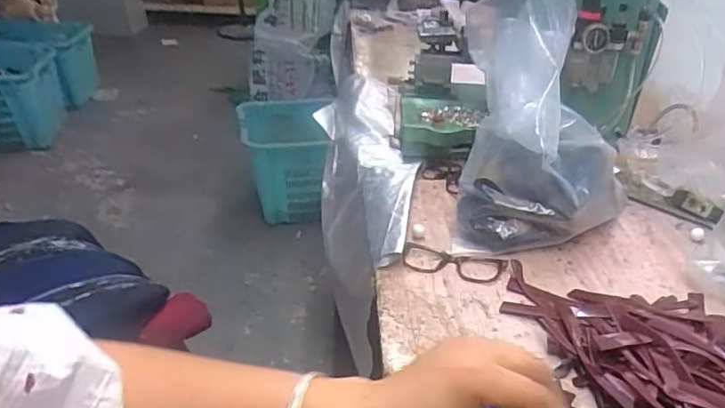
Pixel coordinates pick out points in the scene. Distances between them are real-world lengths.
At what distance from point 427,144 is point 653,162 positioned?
1.491 feet

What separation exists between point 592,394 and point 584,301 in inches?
6.57

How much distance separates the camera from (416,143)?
113.9cm

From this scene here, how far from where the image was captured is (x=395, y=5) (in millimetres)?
2527

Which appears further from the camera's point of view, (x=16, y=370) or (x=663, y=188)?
(x=663, y=188)

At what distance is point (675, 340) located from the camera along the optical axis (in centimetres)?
57.2

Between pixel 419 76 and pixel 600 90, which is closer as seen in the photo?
pixel 600 90

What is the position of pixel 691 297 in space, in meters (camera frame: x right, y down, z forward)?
(0.439, 0.123, 0.662)

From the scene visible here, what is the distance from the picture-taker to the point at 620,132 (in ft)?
3.685

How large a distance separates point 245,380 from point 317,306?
6.595 ft

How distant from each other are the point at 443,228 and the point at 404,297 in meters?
0.206

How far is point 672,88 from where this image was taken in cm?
129.1

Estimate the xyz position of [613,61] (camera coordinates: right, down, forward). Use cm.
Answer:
(47.8, -27.2, 101.0)

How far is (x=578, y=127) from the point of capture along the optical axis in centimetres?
82.6

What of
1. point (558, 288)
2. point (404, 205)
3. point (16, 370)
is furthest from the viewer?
point (404, 205)

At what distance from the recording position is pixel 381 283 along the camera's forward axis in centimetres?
74.6

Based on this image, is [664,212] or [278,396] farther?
[664,212]

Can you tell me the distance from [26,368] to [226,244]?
233.6 centimetres

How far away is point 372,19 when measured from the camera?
7.664 ft

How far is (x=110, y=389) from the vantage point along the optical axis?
36.1 centimetres

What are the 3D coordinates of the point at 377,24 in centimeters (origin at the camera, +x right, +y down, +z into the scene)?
(7.7, -73.1, 235.8)

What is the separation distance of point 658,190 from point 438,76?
0.596 m

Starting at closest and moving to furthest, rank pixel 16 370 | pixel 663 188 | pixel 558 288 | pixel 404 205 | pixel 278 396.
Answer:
pixel 16 370 → pixel 278 396 → pixel 558 288 → pixel 404 205 → pixel 663 188
